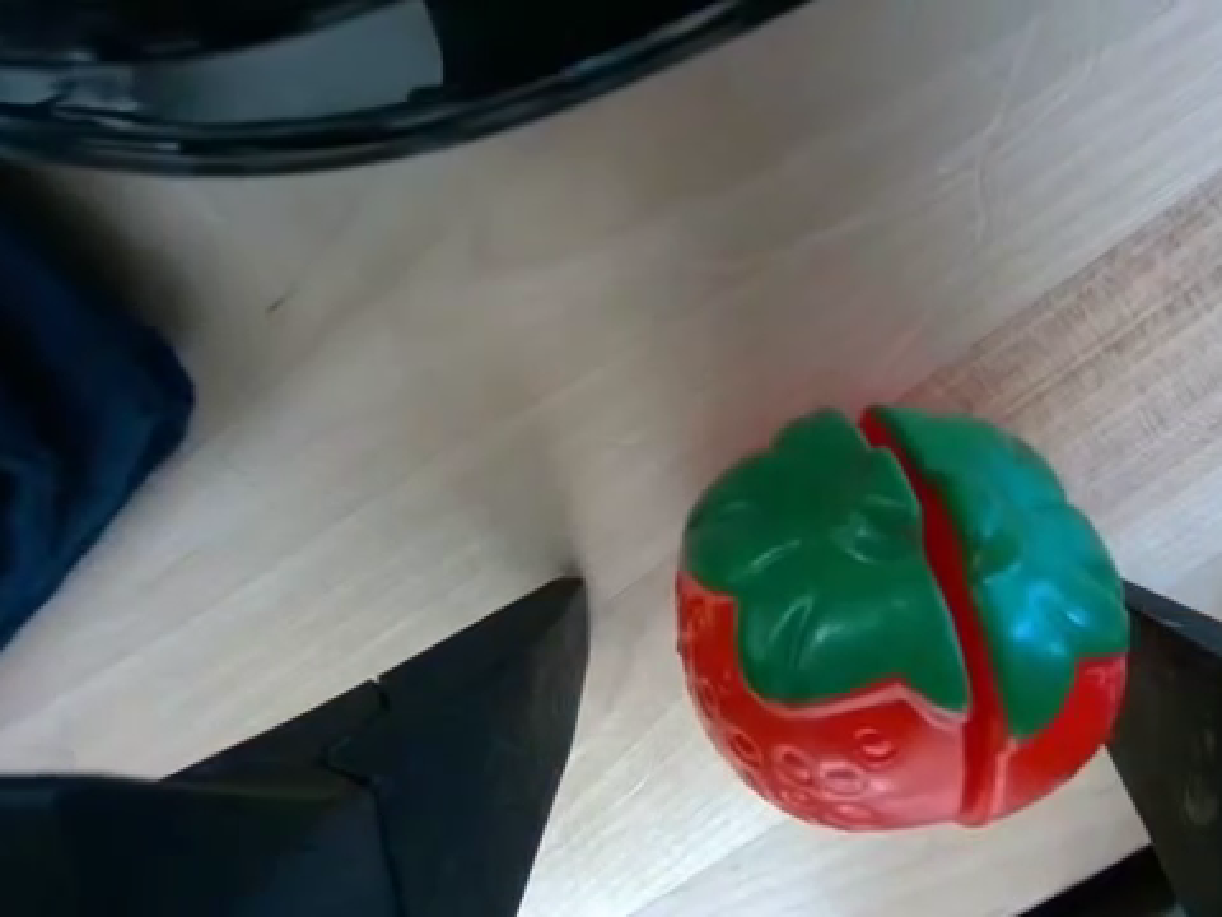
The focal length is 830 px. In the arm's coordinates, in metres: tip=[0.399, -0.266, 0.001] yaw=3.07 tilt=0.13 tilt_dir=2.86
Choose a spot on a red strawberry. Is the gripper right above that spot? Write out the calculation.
Red strawberry: at (905, 635)
Spot straight below the gripper: (812, 610)
Error right in the image ≈ 0.002 m
Error up in the image ≈ 0.015 m (measured parallel to the ground, though from here the point appears below the landing spot)
Image right, in the arm's axes = (cos(yaw), sin(yaw)) = (cos(3.07), sin(3.07)) = (-0.997, 0.072)
Image up, in the arm's axes = (-sin(yaw), cos(yaw)) = (-0.072, -0.997)
Move = error right × image right + error up × image up = 0.002 × (-0.997, 0.072) + 0.015 × (-0.072, -0.997) = (-0.003, -0.015) m
New position = tip + move = (0.399, -0.266) + (-0.003, -0.015) = (0.396, -0.281) m
Length of the move = √((-0.003)² + (-0.015)²) = 0.015 m
Lined up (within 0.02 m)? 0.015 < 0.02, so yes
